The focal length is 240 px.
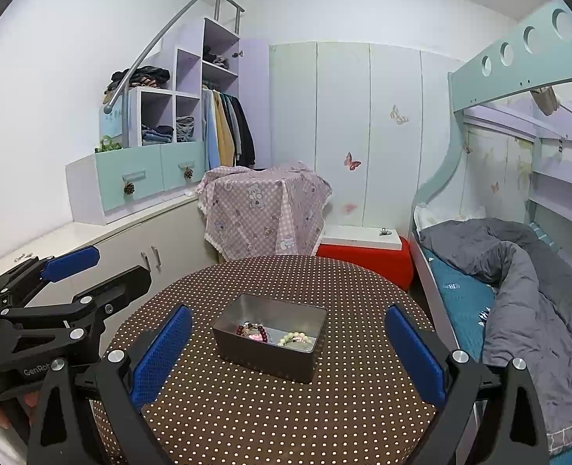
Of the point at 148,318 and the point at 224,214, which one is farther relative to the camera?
the point at 224,214

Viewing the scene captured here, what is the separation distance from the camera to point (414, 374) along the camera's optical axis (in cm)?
7.5

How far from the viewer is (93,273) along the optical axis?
0.625m

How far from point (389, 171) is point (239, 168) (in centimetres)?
103.3

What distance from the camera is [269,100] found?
1.581m

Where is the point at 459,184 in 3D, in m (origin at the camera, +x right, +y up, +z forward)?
(1.273, 0.363, 1.426)

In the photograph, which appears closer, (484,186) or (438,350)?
(438,350)

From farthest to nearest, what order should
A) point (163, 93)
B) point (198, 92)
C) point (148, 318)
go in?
point (198, 92) → point (163, 93) → point (148, 318)

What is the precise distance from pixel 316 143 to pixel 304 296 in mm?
1437

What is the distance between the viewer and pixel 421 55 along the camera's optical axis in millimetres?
1197

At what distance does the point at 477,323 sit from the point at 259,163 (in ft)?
5.405

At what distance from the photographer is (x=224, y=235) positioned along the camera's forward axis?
1.283 m

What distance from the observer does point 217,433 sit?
0.198 metres

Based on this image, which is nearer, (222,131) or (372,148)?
(222,131)

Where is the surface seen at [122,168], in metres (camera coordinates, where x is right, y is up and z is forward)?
(-0.664, 0.267, 0.805)

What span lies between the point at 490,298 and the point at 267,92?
72.81 inches

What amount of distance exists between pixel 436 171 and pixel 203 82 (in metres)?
1.752

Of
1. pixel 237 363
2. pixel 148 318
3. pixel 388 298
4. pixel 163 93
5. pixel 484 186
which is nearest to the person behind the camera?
pixel 237 363

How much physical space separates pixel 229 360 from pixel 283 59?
6.237 ft

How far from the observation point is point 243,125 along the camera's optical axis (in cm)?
154.4

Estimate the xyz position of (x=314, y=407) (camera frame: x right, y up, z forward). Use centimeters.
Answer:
(3.4, -21.2, 23.7)

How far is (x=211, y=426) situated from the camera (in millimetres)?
206

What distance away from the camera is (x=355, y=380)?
27.2cm
